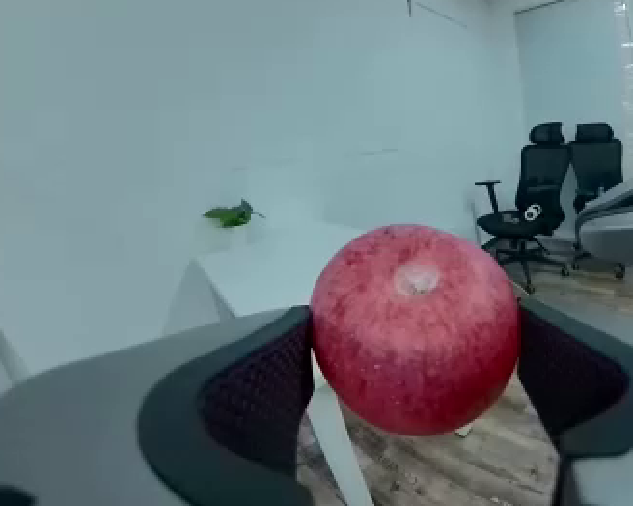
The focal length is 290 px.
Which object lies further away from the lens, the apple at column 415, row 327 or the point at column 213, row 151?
point at column 213, row 151

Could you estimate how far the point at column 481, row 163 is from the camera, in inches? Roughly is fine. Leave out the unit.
83

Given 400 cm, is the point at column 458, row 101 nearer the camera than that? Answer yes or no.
yes

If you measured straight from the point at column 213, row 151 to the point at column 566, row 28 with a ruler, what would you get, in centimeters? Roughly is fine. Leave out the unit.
279

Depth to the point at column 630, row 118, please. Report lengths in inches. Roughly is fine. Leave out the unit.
48

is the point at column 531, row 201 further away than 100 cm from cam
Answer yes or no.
yes

